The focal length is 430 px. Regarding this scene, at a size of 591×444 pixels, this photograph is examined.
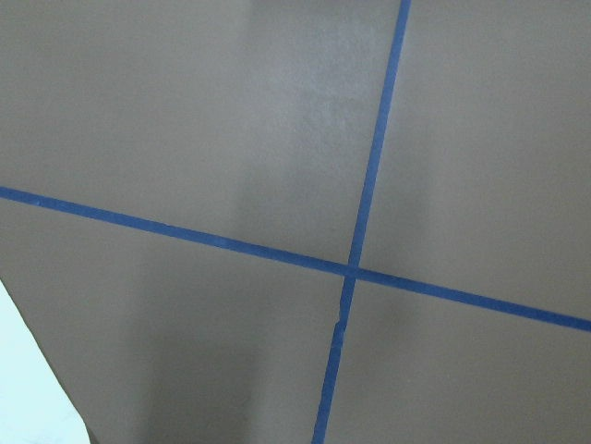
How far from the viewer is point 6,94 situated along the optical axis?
15.80 inches

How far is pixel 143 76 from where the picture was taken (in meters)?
0.41

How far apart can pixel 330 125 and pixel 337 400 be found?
246 mm

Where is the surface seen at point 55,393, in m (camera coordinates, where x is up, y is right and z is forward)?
(-0.144, -0.200, 0.354)

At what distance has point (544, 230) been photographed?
39.1 centimetres

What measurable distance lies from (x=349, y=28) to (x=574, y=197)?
0.27m

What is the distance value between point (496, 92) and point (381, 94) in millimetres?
112

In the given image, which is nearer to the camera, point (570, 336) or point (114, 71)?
point (570, 336)

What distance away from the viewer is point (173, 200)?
1.270 feet

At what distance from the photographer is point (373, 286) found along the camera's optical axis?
1.242 feet

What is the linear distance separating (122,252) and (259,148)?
0.15 metres

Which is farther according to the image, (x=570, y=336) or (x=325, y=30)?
(x=325, y=30)

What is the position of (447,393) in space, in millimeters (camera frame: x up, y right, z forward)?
(-147, 129, 364)

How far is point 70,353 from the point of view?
362 millimetres

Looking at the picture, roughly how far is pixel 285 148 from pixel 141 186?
0.447 ft

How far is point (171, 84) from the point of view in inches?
16.03

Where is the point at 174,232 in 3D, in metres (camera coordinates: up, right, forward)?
(-0.011, -0.109, 0.382)

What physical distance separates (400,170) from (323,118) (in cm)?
8.7

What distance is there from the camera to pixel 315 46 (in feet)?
1.37

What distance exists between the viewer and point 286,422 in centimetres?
35.7
